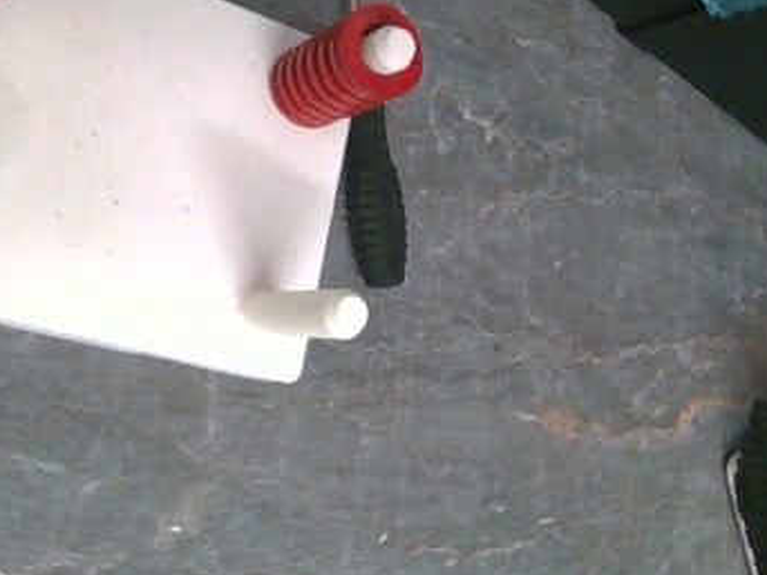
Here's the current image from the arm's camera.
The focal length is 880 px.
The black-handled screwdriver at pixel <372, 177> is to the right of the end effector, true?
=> yes
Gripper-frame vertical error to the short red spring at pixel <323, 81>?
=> The TCP, moving up or down in gripper coordinates to center on the short red spring at pixel <323, 81>, needs to go 2.0 centimeters down.
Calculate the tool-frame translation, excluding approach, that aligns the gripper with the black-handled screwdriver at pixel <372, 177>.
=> You'd move 1.3 centimeters to the right and 6.6 centimeters down.
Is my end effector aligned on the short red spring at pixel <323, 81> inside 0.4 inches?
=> no
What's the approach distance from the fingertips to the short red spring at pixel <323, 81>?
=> Around 19.4 centimeters to go.
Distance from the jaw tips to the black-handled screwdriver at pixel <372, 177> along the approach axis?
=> 22.0 centimeters ahead.
